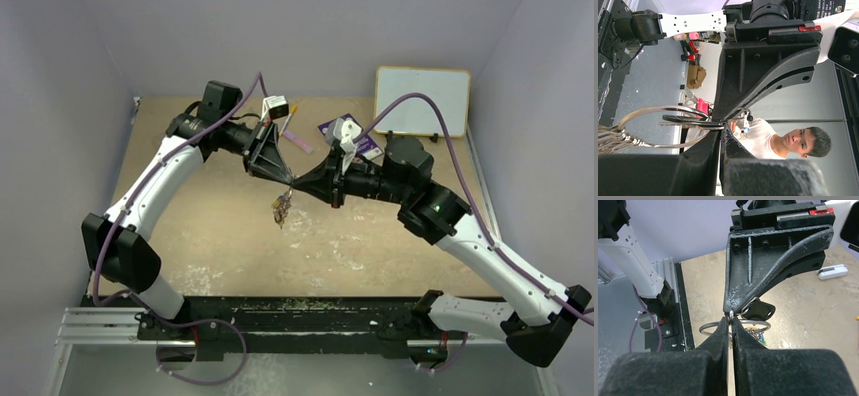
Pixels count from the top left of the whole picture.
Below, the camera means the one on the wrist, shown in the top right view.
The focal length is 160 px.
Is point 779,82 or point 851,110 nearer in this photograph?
point 779,82

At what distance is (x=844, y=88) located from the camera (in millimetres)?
2921

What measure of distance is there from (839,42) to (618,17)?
0.576 meters

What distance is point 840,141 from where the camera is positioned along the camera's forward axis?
272.5 cm

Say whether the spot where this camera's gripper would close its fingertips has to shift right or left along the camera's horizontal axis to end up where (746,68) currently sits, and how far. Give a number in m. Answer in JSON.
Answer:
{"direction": "right", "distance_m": 0.025}

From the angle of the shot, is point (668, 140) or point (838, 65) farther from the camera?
point (668, 140)

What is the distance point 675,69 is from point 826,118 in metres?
2.938

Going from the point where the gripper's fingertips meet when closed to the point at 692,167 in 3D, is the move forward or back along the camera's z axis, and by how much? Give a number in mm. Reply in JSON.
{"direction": "back", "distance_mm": 107}

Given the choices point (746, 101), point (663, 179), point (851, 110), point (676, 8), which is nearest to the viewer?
point (663, 179)

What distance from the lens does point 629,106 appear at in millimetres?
516

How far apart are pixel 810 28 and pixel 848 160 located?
10.869 feet

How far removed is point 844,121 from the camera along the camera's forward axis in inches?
110.86

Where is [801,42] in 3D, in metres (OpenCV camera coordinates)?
(0.071, -0.056, 0.156)

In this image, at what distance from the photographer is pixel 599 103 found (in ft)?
1.348

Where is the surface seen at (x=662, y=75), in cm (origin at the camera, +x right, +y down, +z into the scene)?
(-31.0, -10.8, 72.1)

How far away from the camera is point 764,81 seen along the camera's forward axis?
6.01 inches

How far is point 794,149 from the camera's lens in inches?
39.71

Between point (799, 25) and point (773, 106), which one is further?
point (773, 106)

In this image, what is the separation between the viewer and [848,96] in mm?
2859

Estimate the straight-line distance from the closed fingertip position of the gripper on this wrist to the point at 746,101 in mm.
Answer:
33

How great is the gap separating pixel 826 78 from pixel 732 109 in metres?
3.484

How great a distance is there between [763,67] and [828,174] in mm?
3138

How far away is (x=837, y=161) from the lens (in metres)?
2.627

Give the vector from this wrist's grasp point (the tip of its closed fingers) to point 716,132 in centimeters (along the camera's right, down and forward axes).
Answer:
(-0.2, -0.1, -3.5)

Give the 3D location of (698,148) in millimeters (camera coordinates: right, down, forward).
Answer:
(-17, 26, 85)

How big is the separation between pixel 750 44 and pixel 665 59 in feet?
2.241

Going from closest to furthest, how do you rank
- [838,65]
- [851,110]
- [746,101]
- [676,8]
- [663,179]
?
[663,179] < [746,101] < [838,65] < [676,8] < [851,110]
